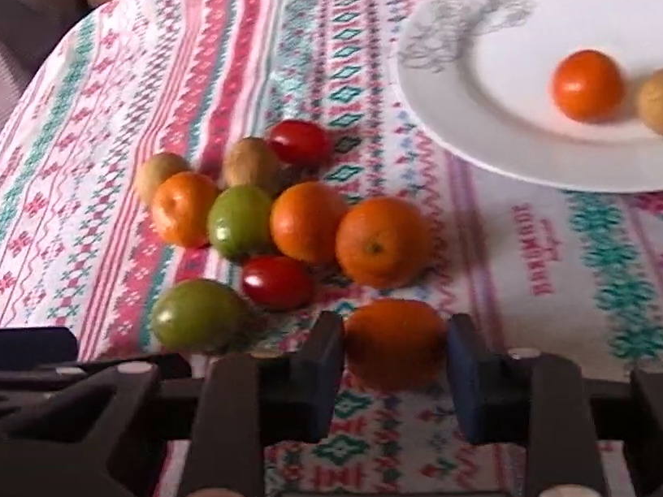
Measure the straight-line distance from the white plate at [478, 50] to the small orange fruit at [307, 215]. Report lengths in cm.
About 12.8cm
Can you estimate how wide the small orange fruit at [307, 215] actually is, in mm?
About 25mm
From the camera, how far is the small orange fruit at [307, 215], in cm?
About 21.4cm
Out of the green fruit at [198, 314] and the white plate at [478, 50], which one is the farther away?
The white plate
